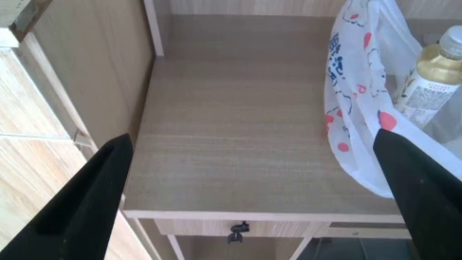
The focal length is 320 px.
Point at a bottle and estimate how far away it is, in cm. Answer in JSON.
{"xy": [438, 72], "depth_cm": 40.1}
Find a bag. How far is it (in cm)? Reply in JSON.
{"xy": [373, 46], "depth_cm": 43.2}
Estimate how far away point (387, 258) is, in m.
1.072
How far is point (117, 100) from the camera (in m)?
0.466
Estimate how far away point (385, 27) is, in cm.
54.7
